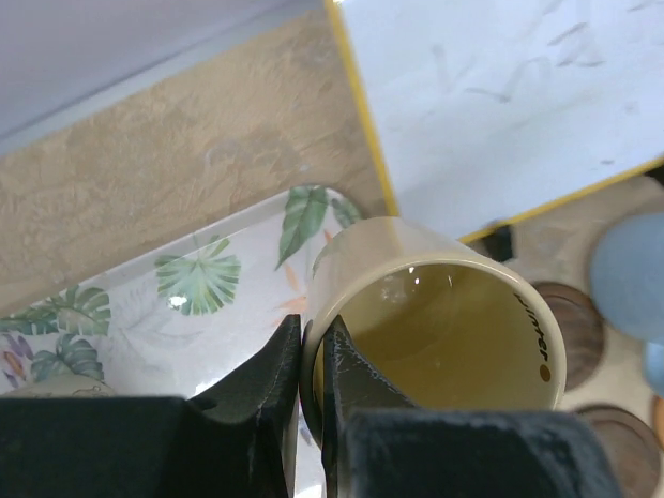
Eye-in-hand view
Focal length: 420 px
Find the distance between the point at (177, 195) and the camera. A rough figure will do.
Its depth is about 35cm.
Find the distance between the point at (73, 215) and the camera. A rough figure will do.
Its depth is about 36cm.
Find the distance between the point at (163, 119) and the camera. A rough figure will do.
Its depth is about 36cm.
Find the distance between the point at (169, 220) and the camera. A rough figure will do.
Its depth is about 35cm.
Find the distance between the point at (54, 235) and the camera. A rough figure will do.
Its depth is about 36cm.
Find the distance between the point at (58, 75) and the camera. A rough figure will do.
Its depth is about 34cm.
